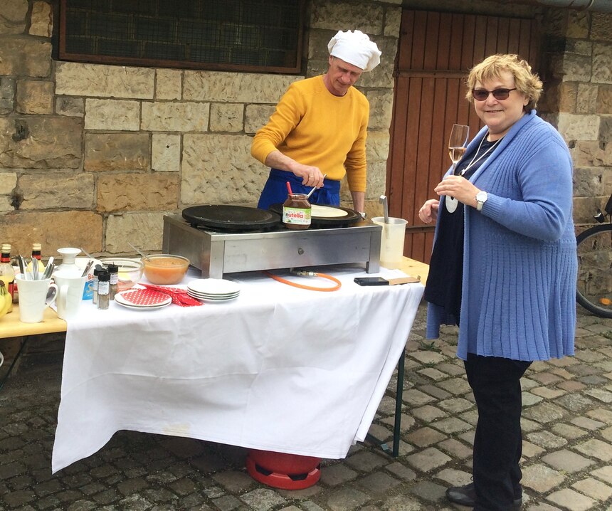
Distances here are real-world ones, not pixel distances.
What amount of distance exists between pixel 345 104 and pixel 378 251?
1.04 metres

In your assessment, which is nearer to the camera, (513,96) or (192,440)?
(513,96)

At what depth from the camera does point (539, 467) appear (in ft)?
12.7

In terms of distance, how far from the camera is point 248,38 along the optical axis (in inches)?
200

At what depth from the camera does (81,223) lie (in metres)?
4.71

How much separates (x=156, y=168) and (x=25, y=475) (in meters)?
2.05

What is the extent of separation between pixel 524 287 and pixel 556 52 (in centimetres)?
415

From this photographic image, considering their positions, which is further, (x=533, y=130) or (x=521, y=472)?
(x=521, y=472)

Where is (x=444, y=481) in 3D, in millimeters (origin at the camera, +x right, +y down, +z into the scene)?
(639, 1043, 3693)

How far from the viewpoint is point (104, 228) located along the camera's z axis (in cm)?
480

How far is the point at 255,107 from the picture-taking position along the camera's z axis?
201 inches

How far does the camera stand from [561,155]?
2.91 metres

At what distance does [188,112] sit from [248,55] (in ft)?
1.86

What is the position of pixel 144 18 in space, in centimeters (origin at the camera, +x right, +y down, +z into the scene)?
(-96, -141, 475)

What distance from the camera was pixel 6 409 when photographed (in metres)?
4.25

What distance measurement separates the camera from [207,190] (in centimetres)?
507

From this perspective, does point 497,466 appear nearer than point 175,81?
Yes

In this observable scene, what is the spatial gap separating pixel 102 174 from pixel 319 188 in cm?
132

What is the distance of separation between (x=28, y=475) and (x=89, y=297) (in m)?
1.05

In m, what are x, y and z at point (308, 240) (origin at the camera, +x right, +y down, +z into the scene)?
(0.01, -0.06, 3.40)

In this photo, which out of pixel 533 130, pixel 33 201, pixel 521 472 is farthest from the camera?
pixel 33 201

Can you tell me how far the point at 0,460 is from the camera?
12.1 ft

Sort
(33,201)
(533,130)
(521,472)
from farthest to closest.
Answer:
(33,201)
(521,472)
(533,130)
